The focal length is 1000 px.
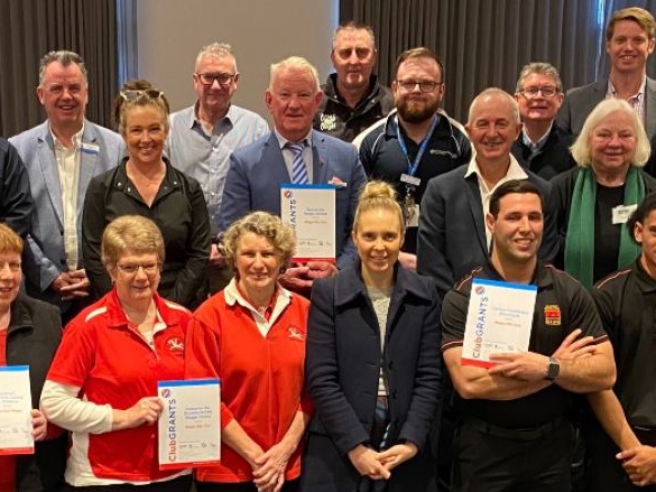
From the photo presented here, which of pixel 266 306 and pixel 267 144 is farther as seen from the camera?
pixel 267 144

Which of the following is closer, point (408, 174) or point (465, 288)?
point (465, 288)

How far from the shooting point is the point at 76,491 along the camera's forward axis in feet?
9.01

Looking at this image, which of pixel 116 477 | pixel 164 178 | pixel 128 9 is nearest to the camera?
pixel 116 477

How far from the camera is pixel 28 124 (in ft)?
19.1

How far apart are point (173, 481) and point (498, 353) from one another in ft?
3.24

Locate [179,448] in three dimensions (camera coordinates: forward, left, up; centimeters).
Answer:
(267, 40, -56)

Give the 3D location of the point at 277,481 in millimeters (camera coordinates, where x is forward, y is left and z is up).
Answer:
(2828, 146, -678)

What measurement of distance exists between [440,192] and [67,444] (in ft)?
4.74

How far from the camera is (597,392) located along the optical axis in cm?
296

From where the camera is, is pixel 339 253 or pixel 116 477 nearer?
pixel 116 477

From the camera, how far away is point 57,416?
263cm

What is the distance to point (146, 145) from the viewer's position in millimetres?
3289

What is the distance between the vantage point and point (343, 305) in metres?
2.83

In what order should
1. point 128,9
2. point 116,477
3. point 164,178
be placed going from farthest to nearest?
point 128,9 → point 164,178 → point 116,477

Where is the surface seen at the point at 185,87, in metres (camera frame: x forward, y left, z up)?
(5.99, 0.86, 0.94)

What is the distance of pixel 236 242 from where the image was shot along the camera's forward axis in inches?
112

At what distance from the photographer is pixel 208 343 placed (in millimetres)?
2806

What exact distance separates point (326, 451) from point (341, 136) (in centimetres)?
174

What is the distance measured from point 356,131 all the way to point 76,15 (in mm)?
2265

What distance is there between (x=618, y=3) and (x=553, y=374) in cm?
403

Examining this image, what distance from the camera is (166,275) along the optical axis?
11.2 ft

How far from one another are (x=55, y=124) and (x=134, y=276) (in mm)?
1397
